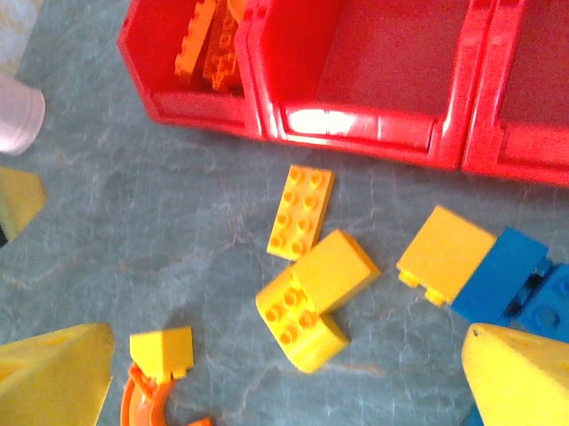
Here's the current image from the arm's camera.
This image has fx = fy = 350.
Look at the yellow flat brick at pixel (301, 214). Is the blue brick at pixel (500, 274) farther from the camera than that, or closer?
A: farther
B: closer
B: closer
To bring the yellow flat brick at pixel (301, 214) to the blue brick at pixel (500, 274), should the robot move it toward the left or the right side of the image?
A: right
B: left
A: right
